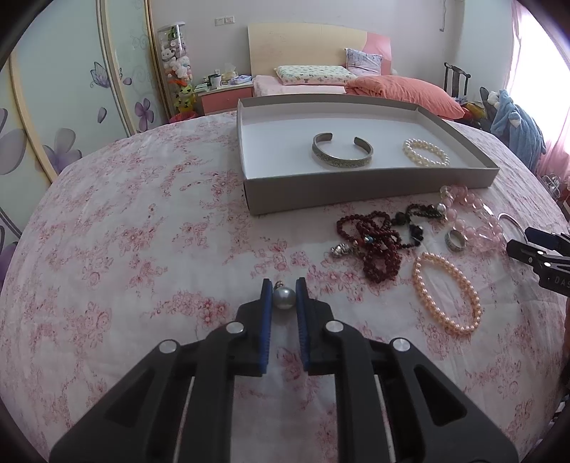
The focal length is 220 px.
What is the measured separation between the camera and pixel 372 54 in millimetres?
1523

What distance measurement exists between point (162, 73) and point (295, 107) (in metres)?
1.997

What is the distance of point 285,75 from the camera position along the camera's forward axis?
139.7cm

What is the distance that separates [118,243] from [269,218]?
0.445 feet

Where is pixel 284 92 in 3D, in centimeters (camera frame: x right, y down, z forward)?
(0.1, -97.2, 129.6)

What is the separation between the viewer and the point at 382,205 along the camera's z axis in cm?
17.2

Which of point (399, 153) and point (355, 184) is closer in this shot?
point (355, 184)

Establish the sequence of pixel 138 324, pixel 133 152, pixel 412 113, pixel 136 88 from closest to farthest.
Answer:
1. pixel 138 324
2. pixel 133 152
3. pixel 412 113
4. pixel 136 88

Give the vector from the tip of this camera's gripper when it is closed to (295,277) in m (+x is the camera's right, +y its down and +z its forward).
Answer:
(0.007, -0.007, 0.002)

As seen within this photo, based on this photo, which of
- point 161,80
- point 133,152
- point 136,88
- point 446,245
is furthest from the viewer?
point 161,80

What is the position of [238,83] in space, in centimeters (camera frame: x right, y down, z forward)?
(-38.7, -125.9, 150.8)

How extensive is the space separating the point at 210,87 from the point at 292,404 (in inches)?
79.70

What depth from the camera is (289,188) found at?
0.148 m

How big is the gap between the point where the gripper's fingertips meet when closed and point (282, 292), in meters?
0.012

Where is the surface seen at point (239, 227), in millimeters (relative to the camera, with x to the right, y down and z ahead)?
(-33, -4, 159)

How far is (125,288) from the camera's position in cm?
12.4

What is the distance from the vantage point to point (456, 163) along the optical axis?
0.744 ft

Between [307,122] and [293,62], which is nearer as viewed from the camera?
[307,122]

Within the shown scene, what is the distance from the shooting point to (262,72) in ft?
5.302

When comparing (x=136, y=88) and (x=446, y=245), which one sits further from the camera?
(x=136, y=88)

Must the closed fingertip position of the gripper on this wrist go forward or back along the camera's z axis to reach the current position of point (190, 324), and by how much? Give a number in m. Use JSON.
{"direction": "back", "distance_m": 0.018}

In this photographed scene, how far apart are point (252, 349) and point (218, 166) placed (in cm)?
18.8

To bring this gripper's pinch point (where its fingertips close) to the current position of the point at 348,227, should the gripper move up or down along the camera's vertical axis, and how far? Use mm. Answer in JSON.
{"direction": "up", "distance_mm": 38}

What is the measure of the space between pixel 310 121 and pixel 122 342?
0.320m

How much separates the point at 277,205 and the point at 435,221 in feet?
0.457

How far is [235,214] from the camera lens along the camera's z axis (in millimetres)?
168

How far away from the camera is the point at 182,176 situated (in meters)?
0.204
